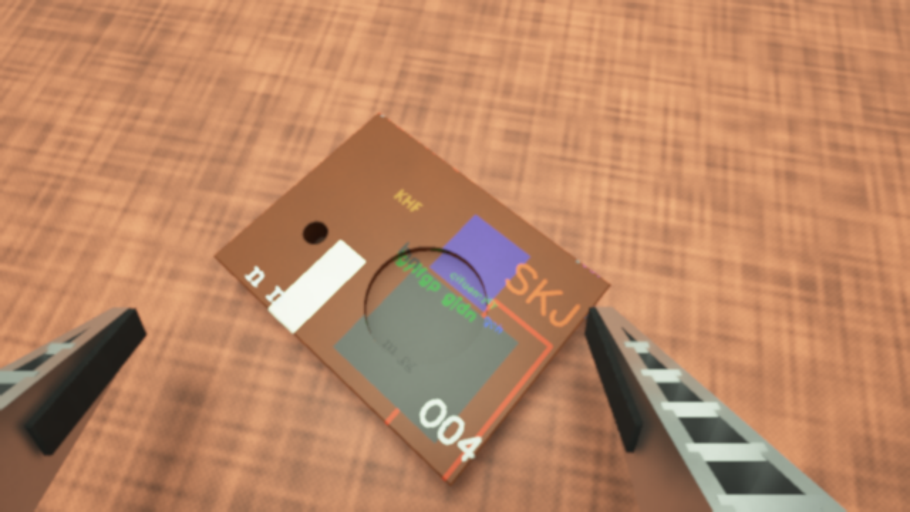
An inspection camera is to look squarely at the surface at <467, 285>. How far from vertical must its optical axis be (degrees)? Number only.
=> 0
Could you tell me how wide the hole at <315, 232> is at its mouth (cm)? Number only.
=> 0.7
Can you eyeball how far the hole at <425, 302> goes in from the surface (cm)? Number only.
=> 0.3
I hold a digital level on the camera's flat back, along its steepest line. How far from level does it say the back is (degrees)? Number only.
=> 23
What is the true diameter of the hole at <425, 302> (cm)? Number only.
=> 3.2
